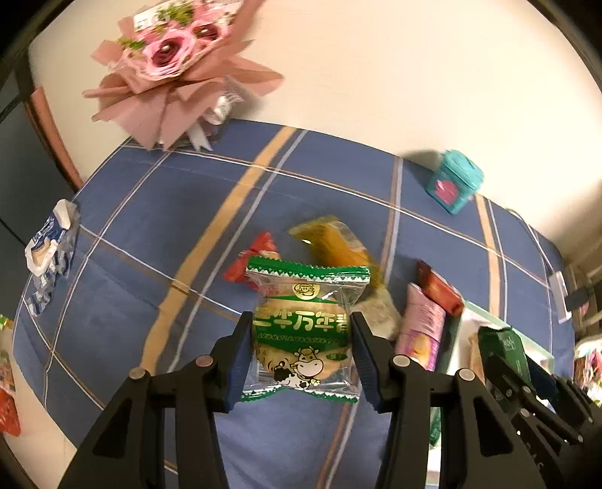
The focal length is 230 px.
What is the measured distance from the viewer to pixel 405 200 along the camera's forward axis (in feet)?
1.129

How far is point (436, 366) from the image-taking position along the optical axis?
226 mm

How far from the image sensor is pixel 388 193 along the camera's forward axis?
1.134ft

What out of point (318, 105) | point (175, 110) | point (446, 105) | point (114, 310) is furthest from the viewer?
point (318, 105)

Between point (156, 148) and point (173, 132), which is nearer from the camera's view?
point (173, 132)

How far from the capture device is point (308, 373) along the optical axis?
0.100m

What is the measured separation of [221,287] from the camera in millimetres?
258

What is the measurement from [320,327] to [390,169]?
1.219ft

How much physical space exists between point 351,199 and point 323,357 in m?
0.276

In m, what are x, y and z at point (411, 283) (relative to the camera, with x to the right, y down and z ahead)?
(0.133, 0.030, 0.251)

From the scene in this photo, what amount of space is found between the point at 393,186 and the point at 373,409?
33.5 cm

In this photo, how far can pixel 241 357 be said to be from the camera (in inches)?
3.37

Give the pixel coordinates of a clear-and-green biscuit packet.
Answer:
(303,331)

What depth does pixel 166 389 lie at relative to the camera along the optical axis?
6.2 cm

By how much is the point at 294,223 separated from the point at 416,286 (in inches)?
6.94

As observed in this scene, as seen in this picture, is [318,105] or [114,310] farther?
[318,105]

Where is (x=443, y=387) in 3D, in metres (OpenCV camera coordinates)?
(0.052, 0.047, 0.062)

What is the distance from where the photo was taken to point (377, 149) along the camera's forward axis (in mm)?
411
